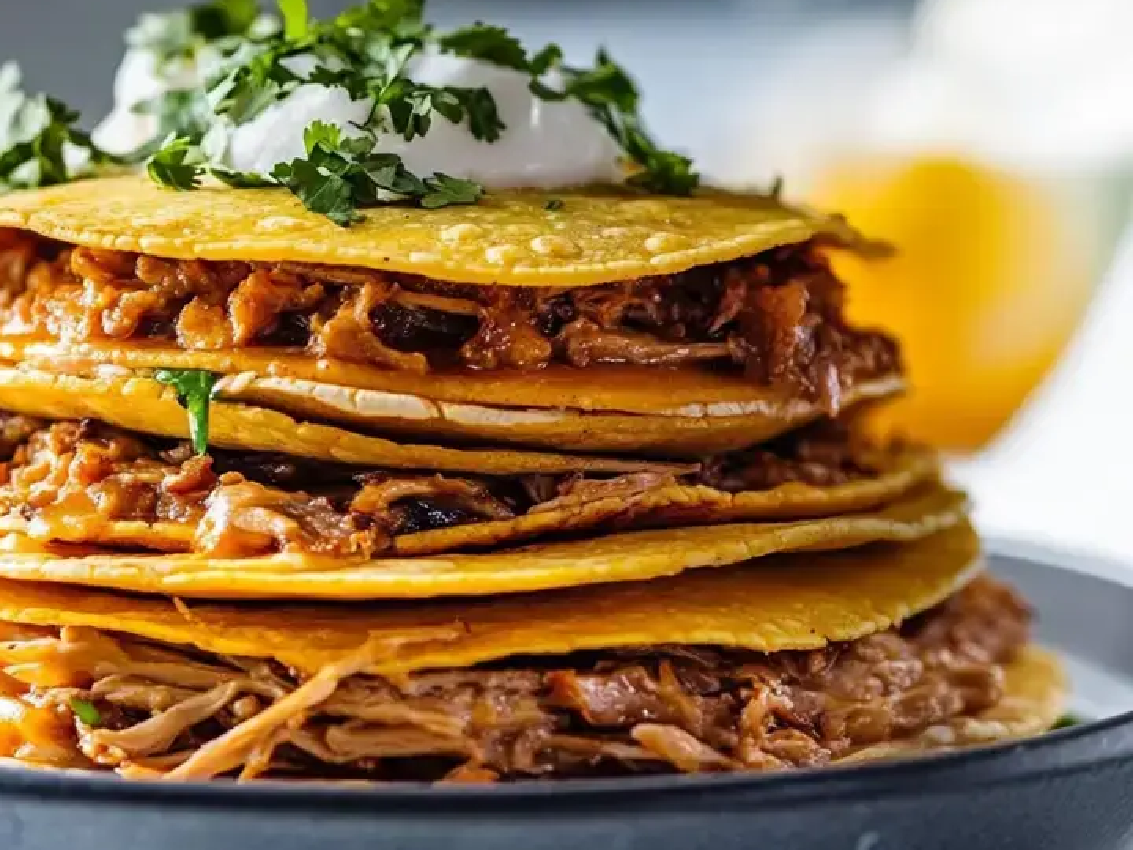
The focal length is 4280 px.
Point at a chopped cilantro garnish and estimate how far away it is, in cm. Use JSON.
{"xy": [359, 178], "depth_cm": 48.7}
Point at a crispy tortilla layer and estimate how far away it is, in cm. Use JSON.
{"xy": [394, 720], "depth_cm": 46.9}
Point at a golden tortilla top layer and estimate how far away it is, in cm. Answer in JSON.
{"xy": [502, 619], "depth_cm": 47.5}
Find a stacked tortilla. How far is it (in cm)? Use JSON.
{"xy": [378, 495], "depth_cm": 47.4}
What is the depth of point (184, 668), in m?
0.48
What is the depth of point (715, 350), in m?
0.50
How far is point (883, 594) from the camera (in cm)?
49.8
